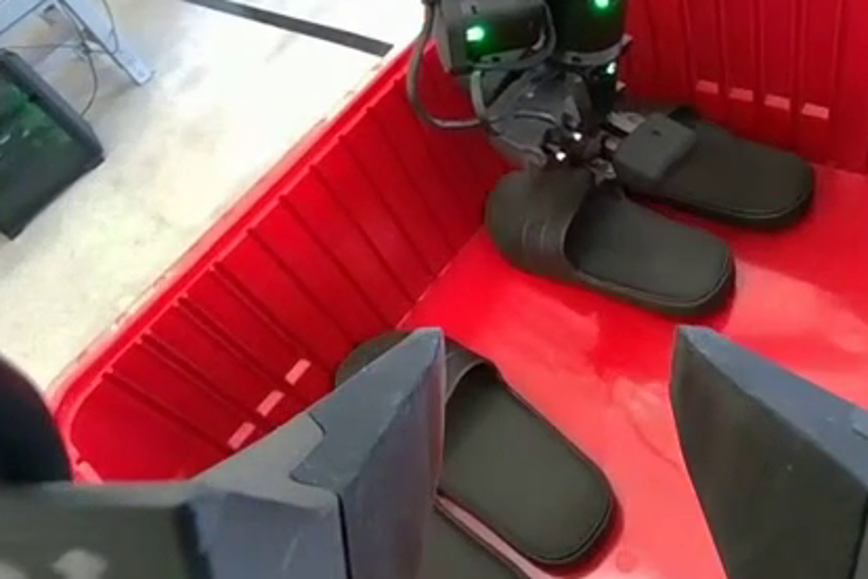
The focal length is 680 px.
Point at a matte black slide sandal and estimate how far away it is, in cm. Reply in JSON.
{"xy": [581, 236], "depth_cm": 59.0}
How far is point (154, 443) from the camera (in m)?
0.459
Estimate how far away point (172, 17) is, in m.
3.181
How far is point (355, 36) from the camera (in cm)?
258.5
